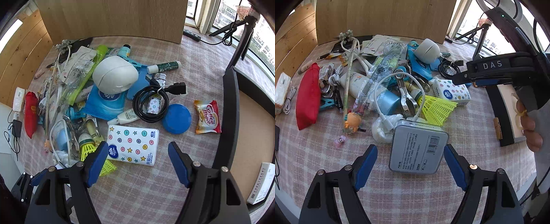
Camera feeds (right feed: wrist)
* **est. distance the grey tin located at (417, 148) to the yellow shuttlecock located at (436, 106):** 8.1 cm
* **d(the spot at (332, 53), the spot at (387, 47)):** 17.0 cm
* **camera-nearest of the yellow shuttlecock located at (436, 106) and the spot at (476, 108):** The yellow shuttlecock located at (436, 106)
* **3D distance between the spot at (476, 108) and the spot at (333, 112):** 29.5 cm
